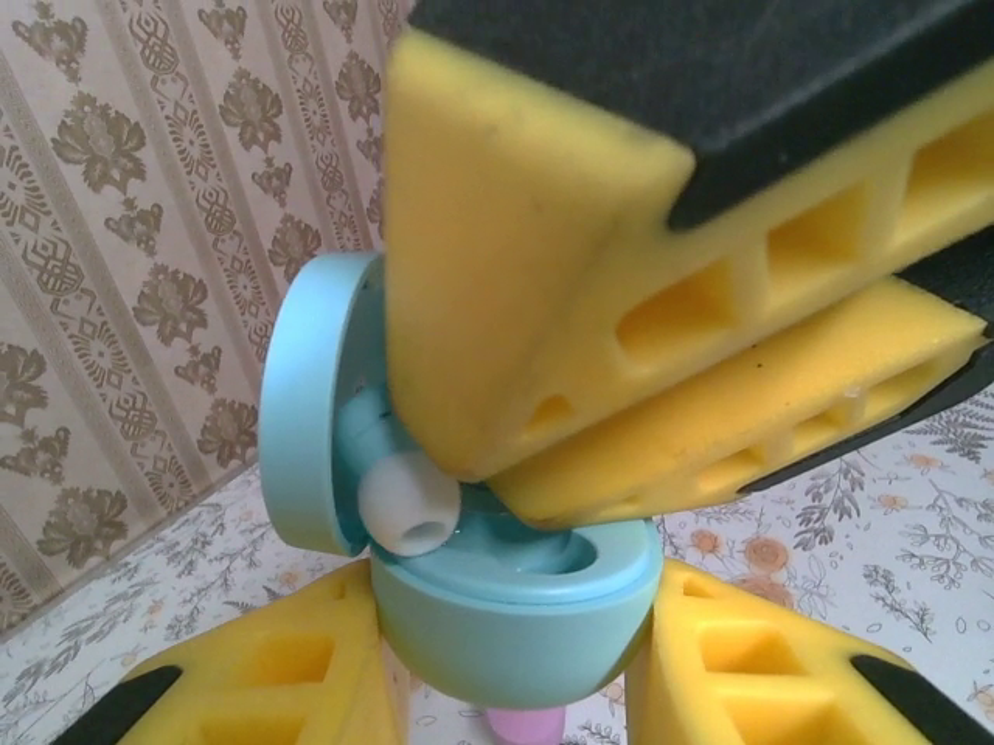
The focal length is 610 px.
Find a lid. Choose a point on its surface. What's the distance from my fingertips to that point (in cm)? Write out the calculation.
Where the fingertips would meet: at (513, 594), depth: about 9.4 cm
Lid: at (326, 356), depth: about 6.3 cm
Ahead = object depth - fingertip depth = 6.3 - 9.4 = -3.1 cm
Right of the fingertips: about -2.0 cm
Down from the fingertips: about -3.6 cm
Total distance = sqrt(ahead^2 + right^2 + down^2) = sqrt((-3.1)^2 + (-2.0)^2 + (-3.6)^2) = 5.2 cm
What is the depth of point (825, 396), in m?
0.071
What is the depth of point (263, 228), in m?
0.591
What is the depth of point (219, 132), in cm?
53.9
